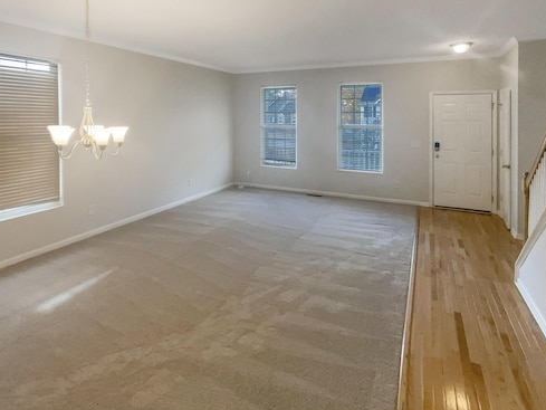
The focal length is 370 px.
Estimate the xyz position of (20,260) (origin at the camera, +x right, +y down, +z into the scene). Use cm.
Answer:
(-271, 59, 409)

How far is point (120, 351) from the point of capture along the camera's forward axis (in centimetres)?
248

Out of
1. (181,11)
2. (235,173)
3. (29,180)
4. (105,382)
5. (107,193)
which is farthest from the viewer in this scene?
(235,173)

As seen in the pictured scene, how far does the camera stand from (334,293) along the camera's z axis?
3227mm

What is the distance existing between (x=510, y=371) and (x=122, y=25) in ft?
15.5

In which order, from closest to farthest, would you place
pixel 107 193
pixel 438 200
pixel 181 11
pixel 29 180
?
1. pixel 181 11
2. pixel 29 180
3. pixel 107 193
4. pixel 438 200

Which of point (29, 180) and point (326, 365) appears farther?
point (29, 180)

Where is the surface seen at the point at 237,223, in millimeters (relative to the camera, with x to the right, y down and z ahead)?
(-510, 266, 5350)

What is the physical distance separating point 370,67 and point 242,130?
2942 mm

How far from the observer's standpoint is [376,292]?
3.23 metres

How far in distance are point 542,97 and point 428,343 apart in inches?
148

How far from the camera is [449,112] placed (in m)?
5.94

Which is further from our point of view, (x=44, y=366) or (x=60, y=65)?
(x=60, y=65)

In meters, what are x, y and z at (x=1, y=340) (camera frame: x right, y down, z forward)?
(-1.85, 0.92, 2.63)

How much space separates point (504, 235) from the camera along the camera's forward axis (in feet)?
15.7

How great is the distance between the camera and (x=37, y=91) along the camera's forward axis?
4154 millimetres

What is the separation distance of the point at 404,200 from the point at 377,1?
405 centimetres

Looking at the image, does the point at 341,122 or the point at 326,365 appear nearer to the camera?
the point at 326,365

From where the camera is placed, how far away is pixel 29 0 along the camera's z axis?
129 inches

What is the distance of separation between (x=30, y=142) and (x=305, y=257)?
330cm

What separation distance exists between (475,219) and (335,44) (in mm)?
3370

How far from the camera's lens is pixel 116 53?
500cm

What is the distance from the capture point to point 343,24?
3918 mm
